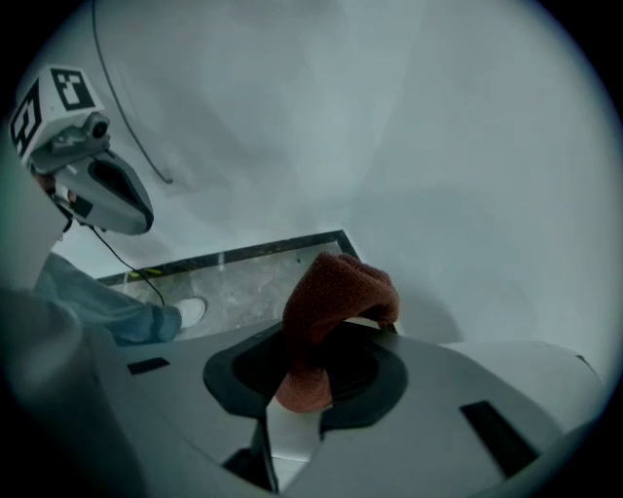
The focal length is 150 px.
Q: Between the surface at (182, 214) and the surface at (354, 182), which is further from where the shot was taken?
A: That would be the surface at (354, 182).
Q: What depth would a depth sensor at the camera report for the surface at (425, 288)? No need to be exact.
A: Maybe 351 millimeters.
Q: Depth check: which is nearer the camera, the surface at (208, 298) or the surface at (408, 279)?
A: The surface at (408, 279) is closest.
Q: Where along the depth axis is the surface at (420, 298), counting from the camera? No need to be exact.
A: 372 millimeters.
Q: What's the distance from my viewpoint to the surface at (271, 187)? No need to be exact.
A: 422 millimeters from the camera.
Q: How far from the surface at (271, 187) is the surface at (425, 288)? No need to be exact.
A: It comes to 547 millimeters.
